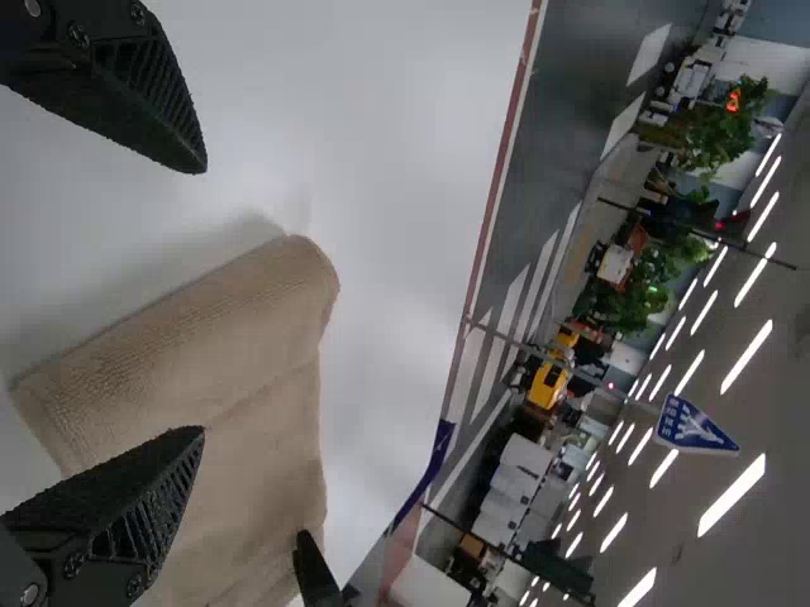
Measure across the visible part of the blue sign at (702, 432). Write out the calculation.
Physical size ≈ 50.9 cm
Opposite edges: (660, 416), (738, 446)
Size in pixels = √((738 − 660)² + (446 − 416)²) = 84 px
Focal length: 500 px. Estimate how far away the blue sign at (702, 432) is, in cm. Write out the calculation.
Distance from the camera = focal length × physical size / size in pixels = 500 × 50.9 / 84 = 303.0 cm
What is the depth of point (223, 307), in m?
0.285
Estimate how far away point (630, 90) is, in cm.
593.0
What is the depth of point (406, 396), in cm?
70.1
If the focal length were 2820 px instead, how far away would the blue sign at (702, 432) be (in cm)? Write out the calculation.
Distance from the camera = focal length × physical size / size in pixels = 2820 × 50.9 / 84 = 1708.8 cm
